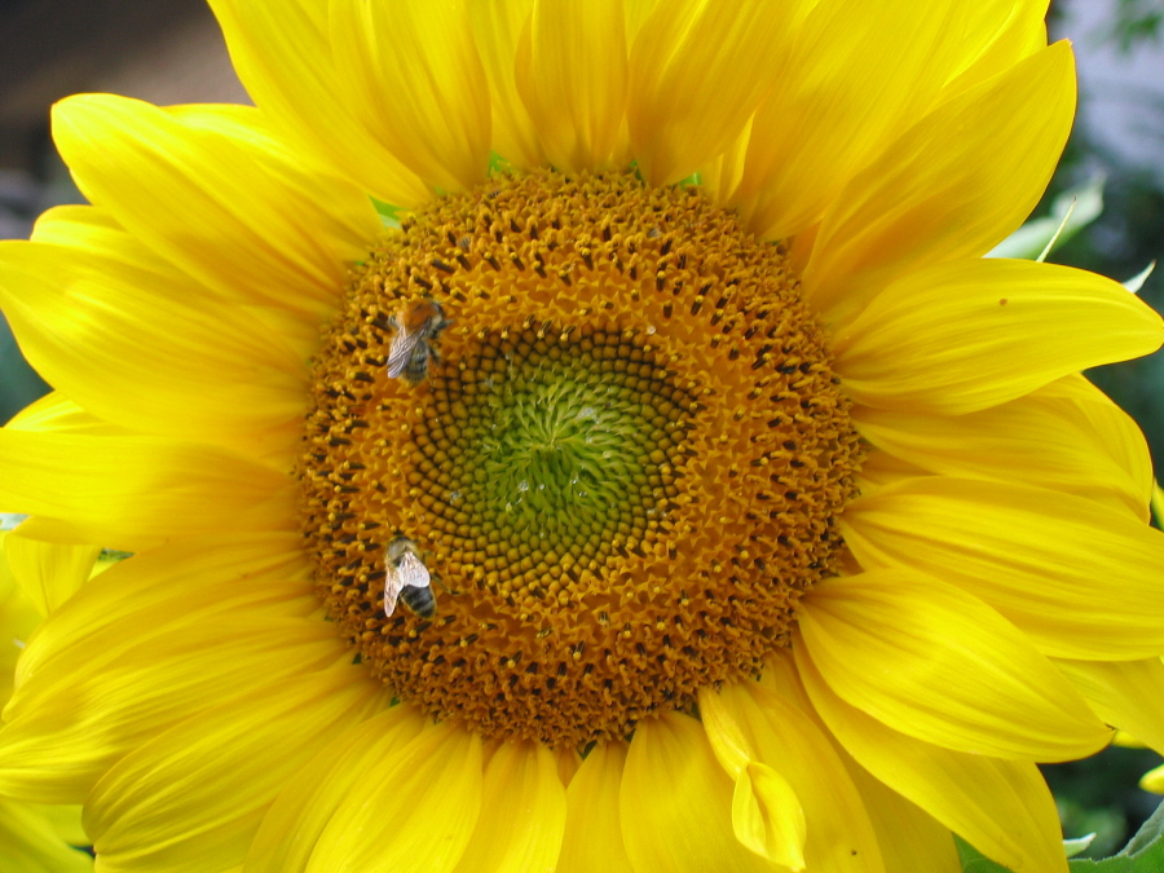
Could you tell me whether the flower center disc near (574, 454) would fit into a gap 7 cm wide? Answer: No
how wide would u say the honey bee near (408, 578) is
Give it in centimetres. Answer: 0.7
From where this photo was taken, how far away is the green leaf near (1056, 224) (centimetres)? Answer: 34.6
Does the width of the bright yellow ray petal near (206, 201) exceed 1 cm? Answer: Yes
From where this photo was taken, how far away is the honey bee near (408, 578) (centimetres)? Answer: 27.0
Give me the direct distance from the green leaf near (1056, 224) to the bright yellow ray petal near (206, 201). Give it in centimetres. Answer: 17.2
